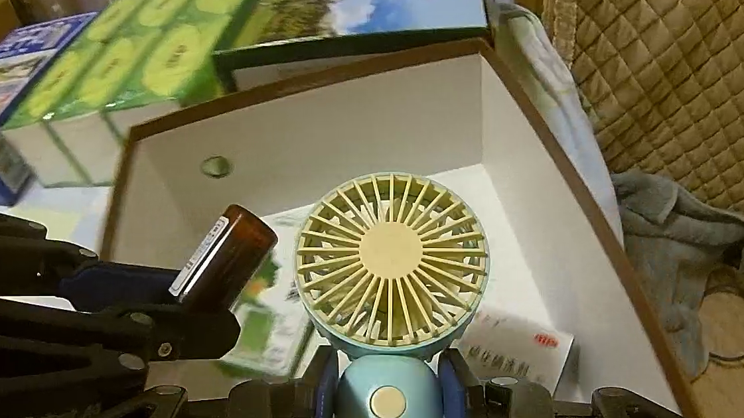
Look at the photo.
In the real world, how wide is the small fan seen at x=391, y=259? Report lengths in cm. 5.4 cm or so.
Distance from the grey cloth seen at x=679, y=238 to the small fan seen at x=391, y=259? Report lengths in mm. It comes to 528 mm.
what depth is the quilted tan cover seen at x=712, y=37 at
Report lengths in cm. About 40.0 cm from the camera.
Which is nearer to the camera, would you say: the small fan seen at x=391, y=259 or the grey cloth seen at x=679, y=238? The small fan is closest.
